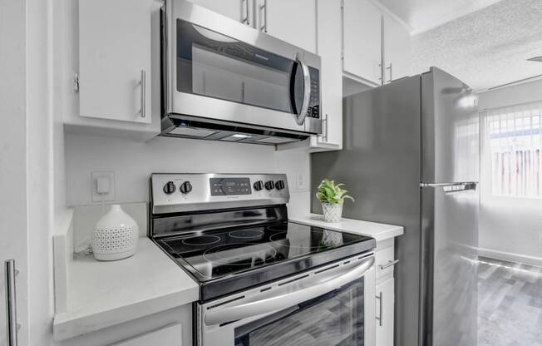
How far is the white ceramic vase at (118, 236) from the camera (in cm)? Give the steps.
Endpoints: (114, 204), (114, 260)
Actual size: about 19.6 cm
Apparent size = 260 - 204 = 56 px
Focal length: about 260 px
Distance from the camera = focal length * actual size / apparent size = 260 * 19.6 / 56 = 91.0 cm
